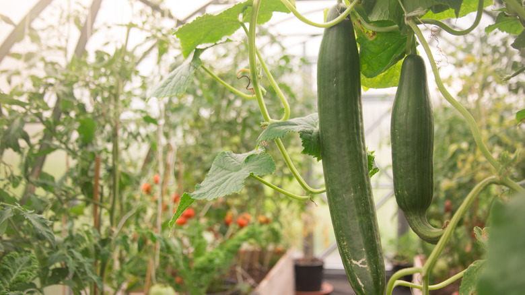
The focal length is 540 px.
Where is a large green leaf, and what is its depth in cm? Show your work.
Pixel: (227, 177)
Endpoints: (169, 224), (267, 154)
Span in pixels = √((267 − 169)² + (224 − 154)²) = 120 px
Physical span ≈ 15.0 cm
Depth = focal length × physical span ÷ span in pixels = 540 × 15.0 ÷ 120 = 67.5 cm
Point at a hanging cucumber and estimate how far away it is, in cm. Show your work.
Pixel: (413, 148)
Endpoints: (409, 55), (421, 238)
Span in pixels = √((421 − 409)² + (238 − 55)²) = 183 px
Physical span ≈ 20.8 cm
Depth = focal length × physical span ÷ span in pixels = 540 × 20.8 ÷ 183 = 61.4 cm
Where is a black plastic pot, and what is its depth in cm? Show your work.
Pixel: (308, 275)
Endpoints: (307, 291), (309, 259)
Span in pixels = √((309 − 307)² + (291 − 259)²) = 32 px
Physical span ≈ 19.0 cm
Depth = focal length × physical span ÷ span in pixels = 540 × 19.0 ÷ 32 = 320.6 cm
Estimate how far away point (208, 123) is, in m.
2.462
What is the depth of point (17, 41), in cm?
141.6
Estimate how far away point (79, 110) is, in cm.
117.1
